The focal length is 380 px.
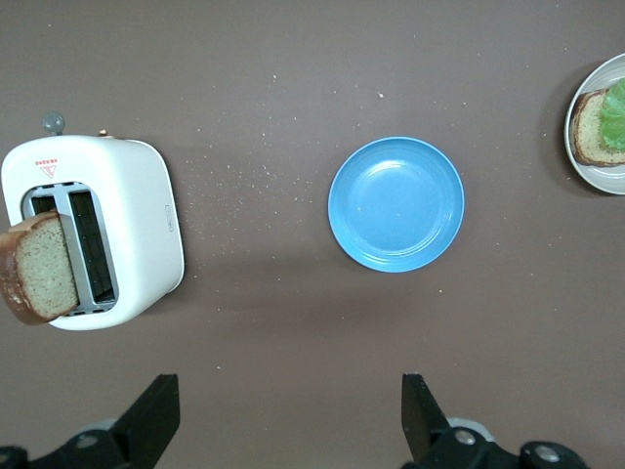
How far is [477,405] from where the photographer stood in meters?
0.63

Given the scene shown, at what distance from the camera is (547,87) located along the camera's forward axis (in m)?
0.55

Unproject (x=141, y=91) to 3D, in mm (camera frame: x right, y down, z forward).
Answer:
(-252, -213, 543)

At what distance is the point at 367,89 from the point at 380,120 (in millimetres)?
48

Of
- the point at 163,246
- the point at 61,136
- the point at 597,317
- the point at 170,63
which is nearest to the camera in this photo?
the point at 61,136

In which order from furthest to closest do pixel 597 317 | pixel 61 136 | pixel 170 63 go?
pixel 597 317 > pixel 170 63 > pixel 61 136

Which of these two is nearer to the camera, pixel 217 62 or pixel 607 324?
pixel 217 62

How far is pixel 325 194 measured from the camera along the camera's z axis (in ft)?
1.87

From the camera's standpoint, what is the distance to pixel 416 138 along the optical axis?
557 millimetres

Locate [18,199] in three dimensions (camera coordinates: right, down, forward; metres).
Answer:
(-0.323, -0.042, 0.407)

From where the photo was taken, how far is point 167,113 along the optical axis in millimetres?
548

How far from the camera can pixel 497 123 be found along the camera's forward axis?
0.55 meters

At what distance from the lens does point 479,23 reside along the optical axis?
52.9 centimetres

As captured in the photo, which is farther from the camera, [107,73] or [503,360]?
[503,360]

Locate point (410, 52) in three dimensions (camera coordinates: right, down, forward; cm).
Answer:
(13.5, -26.5, 53.5)

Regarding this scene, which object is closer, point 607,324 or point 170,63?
point 170,63

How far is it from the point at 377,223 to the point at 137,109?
0.39 m

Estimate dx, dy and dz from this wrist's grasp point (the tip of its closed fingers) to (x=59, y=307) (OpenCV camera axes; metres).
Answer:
(-0.263, 0.011, 0.235)

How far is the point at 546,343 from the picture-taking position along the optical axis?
2.015ft

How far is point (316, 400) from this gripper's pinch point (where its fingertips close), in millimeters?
511

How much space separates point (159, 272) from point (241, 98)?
10.62 inches

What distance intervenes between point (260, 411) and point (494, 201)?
1.668 ft

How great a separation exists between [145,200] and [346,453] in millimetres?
527

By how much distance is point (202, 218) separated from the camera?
0.58 m

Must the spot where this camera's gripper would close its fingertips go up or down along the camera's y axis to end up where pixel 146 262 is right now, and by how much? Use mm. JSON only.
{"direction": "up", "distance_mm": 34}

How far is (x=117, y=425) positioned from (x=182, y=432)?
0.61 metres

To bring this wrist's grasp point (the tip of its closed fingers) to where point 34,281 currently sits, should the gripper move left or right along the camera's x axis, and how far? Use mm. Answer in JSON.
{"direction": "left", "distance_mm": 267}
